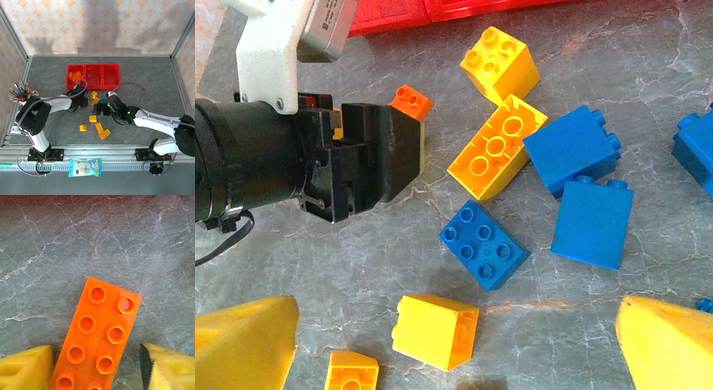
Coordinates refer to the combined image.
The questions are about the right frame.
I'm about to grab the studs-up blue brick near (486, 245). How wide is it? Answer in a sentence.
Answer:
It measures about 32 millimeters.
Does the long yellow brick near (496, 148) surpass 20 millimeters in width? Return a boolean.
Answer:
true
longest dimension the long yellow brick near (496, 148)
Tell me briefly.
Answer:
around 64 millimeters
